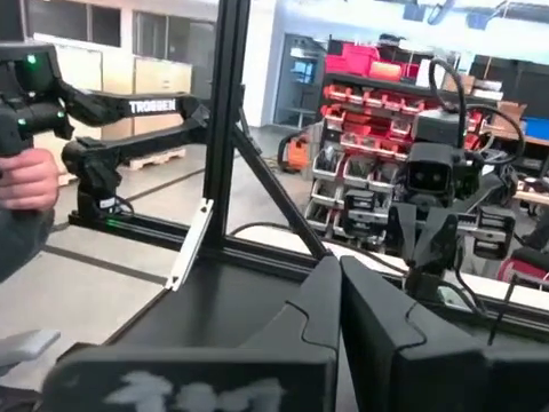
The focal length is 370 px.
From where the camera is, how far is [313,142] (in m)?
2.487

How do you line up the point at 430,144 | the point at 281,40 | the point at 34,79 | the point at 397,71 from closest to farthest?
the point at 430,144 < the point at 34,79 < the point at 397,71 < the point at 281,40

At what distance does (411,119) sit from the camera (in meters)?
2.089

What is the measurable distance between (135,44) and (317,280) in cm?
489.9

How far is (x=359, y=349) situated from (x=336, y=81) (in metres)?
2.244

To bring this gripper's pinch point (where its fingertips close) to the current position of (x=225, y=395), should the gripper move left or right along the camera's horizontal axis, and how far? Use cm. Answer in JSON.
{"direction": "left", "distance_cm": 2.3}

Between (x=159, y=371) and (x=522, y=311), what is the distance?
2.338ft

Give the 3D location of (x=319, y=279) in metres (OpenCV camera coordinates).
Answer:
(0.011, 0.017, 0.085)

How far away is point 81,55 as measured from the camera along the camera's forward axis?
10.253 ft

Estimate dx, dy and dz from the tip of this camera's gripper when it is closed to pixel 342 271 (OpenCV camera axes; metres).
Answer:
(-0.002, -0.003, -0.018)

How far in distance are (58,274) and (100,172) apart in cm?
170.5

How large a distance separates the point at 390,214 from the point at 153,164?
12.997ft

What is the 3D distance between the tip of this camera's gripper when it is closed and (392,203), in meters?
0.320

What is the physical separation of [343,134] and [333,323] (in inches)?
90.55

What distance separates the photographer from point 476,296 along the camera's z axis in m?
0.584

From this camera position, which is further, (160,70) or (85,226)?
(160,70)

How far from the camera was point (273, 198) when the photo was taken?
594 millimetres

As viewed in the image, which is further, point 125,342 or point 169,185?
point 169,185

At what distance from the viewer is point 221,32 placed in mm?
543

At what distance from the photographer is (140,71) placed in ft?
11.764

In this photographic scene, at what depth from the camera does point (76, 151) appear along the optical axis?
2.134 ft

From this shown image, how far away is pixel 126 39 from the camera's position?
13.991 feet

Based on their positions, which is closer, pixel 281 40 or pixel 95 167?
pixel 95 167

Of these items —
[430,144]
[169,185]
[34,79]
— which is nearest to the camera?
[430,144]

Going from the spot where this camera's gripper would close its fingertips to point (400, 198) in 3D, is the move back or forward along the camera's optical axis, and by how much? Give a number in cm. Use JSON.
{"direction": "forward", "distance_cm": 30.4}

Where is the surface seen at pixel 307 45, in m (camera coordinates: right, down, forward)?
(0.408, -1.974, 4.522)

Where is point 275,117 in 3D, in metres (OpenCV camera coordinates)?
(0.017, -1.148, 4.809)
